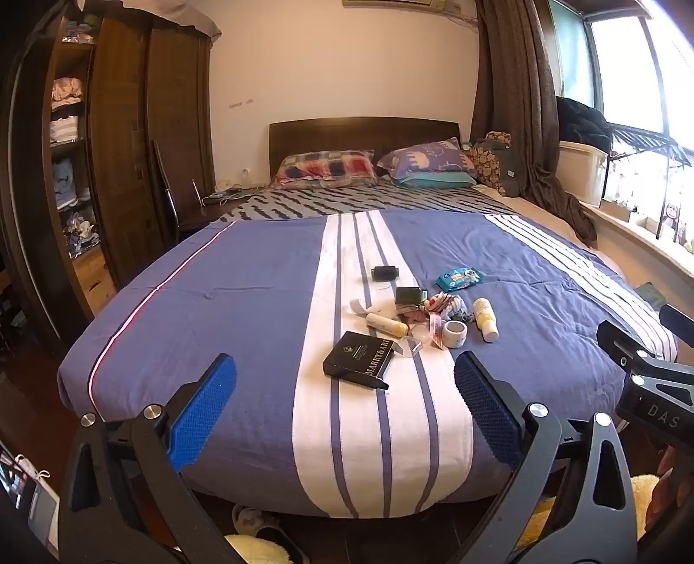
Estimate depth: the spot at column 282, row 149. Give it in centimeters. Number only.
182.2
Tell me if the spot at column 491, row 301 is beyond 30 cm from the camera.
yes
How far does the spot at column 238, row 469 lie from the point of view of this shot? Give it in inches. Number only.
9.5
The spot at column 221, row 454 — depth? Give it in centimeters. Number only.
24.5
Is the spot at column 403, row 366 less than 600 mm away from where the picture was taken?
yes
